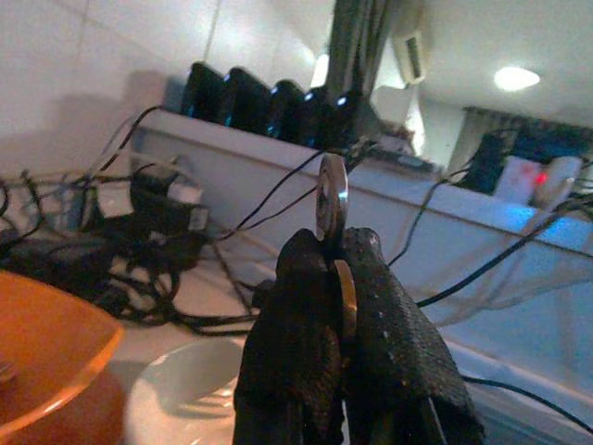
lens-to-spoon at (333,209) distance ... 0.086 metres
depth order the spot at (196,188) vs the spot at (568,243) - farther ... the spot at (196,188)
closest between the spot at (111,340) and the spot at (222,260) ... the spot at (111,340)
